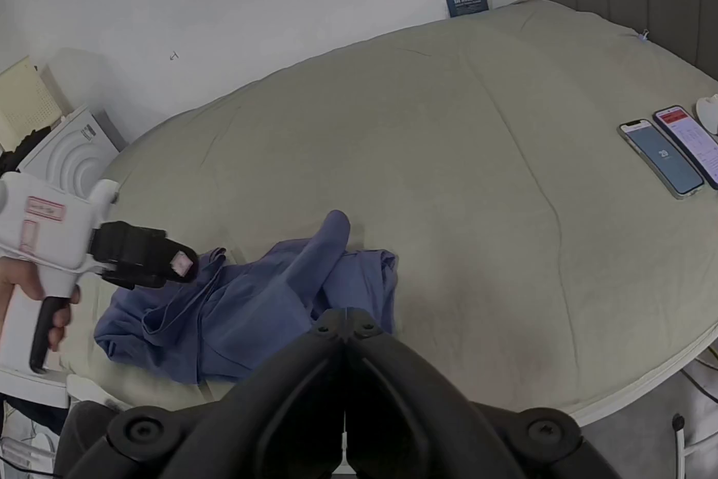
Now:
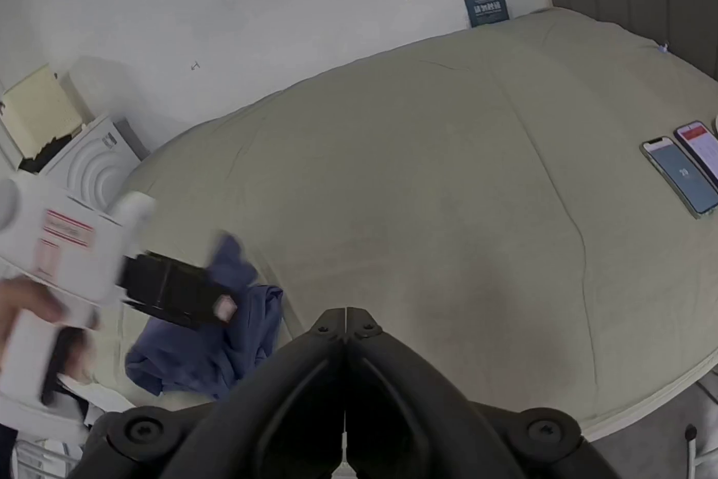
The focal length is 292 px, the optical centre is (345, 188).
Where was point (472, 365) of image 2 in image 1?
[444, 346]
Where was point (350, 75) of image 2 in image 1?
[327, 63]
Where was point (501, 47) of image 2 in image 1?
[479, 36]
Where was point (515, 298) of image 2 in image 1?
[488, 277]
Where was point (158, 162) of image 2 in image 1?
[135, 152]
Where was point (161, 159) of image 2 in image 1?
[139, 149]
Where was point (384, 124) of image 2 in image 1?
[358, 109]
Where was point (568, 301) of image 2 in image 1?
[544, 281]
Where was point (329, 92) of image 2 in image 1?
[306, 80]
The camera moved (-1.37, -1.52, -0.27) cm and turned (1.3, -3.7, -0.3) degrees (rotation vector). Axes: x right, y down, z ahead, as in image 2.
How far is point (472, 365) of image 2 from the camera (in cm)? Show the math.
In image 1: (444, 346)
Lens distortion: too large to triangulate
Depth by eye ≈ 20.9 cm
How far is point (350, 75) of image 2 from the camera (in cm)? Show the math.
In image 1: (327, 63)
Lens distortion: small
With the camera's turn undone = (327, 63) rotated by (-1.3, 3.7, 0.3) degrees = (347, 71)
Parallax in y = 71 - 75 = -4 px, too small to triangulate
Depth by eye ≈ 91.3 cm
